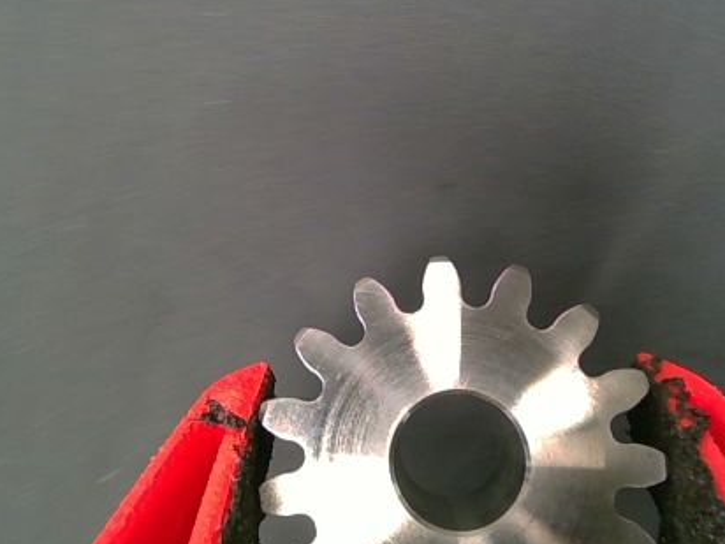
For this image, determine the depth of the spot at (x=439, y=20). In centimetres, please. roughly 12.9cm
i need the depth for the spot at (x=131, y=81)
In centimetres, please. roughly 12.9cm
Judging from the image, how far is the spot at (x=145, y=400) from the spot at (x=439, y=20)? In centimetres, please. roughly 9.8cm
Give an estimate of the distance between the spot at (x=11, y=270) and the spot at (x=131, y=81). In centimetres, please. roughly 4.5cm
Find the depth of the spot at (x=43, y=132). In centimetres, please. roughly 13.1cm
